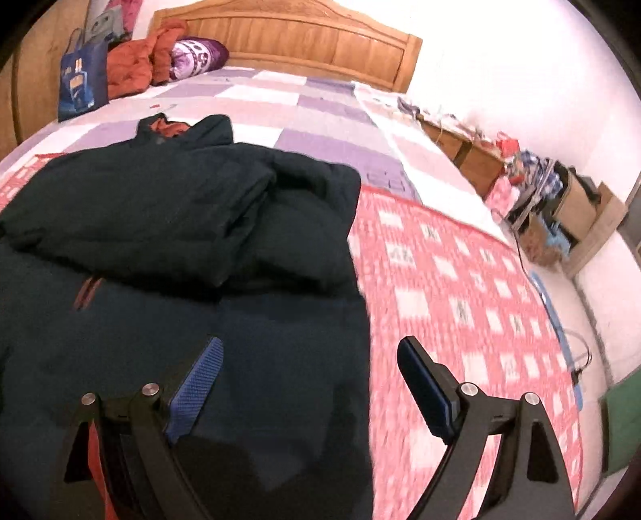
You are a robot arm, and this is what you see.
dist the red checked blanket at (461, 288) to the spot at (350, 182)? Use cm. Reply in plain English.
The actual distance between the red checked blanket at (461, 288) and the spot at (350, 182) is close to 21.9 centimetres.
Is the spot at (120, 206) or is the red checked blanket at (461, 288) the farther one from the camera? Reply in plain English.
Checking the spot at (120, 206) against the red checked blanket at (461, 288), the farther from the camera turns out to be the red checked blanket at (461, 288).
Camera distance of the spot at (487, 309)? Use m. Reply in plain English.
The camera is separated from the spot at (487, 309) by 0.305 metres.
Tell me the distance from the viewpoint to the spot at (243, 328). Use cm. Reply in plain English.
The spot at (243, 328) is at a depth of 16.8 centimetres.
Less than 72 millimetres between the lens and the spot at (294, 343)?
No
